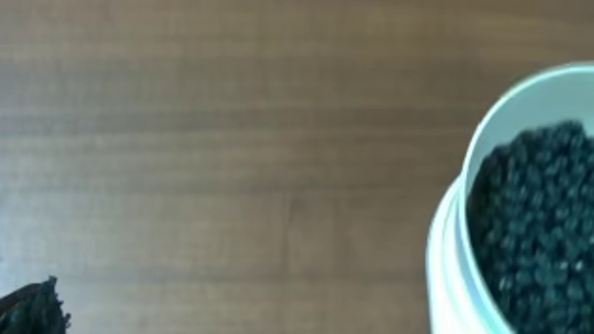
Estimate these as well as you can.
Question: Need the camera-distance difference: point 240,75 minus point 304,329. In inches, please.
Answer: Roughly 2.3 in farther from the camera.

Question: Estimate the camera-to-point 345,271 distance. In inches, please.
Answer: Roughly 14.1 in.

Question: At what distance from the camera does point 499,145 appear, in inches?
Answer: 12.7 in from the camera.

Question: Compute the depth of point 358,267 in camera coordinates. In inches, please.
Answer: I'd say 14.1 in.

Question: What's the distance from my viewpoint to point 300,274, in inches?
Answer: Close to 14.0 in.

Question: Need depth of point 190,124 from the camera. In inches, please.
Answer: 15.4 in from the camera.

